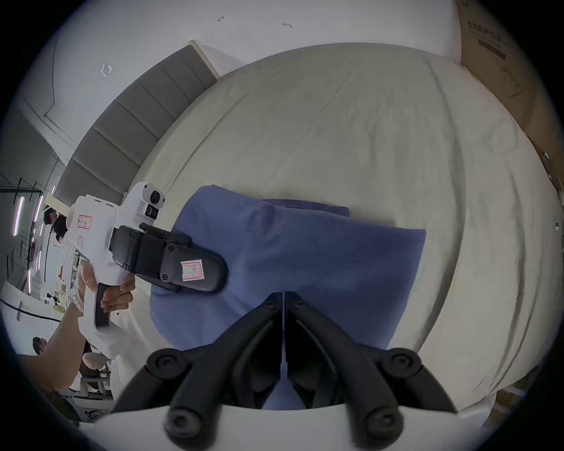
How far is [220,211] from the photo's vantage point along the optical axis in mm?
157

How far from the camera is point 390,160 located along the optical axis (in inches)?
6.11

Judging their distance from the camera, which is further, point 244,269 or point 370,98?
point 370,98

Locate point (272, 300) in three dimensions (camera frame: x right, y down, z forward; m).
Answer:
(-0.006, 0.045, 0.094)

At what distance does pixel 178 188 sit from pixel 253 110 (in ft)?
0.747

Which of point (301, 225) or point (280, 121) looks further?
point (280, 121)

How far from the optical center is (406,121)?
6.51 inches

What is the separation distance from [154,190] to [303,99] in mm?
299

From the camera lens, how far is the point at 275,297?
97 mm

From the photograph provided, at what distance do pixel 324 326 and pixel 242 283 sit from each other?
88 mm

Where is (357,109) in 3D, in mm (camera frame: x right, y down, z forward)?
(119, -183, 204)

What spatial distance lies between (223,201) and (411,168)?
0.677 ft

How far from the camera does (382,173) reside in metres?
0.154

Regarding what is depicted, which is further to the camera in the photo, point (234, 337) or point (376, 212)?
point (376, 212)

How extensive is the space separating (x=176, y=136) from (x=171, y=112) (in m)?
0.390

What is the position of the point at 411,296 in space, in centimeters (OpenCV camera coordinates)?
(10.9, 6.0, 10.4)

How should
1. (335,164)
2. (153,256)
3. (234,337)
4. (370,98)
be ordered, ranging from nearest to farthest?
1. (234,337)
2. (153,256)
3. (335,164)
4. (370,98)

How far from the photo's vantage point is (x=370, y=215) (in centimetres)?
14.4

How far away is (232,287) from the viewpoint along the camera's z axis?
141 mm

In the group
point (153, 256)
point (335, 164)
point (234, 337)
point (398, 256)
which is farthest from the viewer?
point (335, 164)

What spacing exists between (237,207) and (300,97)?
0.277 meters

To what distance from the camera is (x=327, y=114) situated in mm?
220

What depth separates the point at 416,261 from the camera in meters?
0.106
